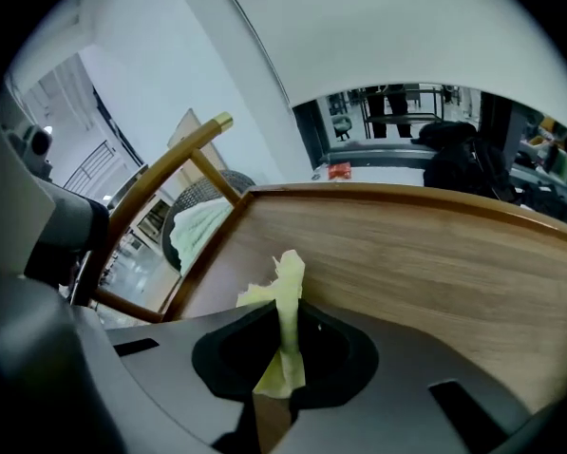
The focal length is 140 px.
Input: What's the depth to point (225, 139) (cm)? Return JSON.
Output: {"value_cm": 58.1}
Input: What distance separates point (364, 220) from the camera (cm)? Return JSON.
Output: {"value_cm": 12.2}
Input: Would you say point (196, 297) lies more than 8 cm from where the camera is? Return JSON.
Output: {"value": true}
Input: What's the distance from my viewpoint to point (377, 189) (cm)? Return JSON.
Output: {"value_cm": 11.9}
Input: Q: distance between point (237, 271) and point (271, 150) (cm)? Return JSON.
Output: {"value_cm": 50.3}
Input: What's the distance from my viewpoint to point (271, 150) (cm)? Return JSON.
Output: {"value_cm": 52.2}
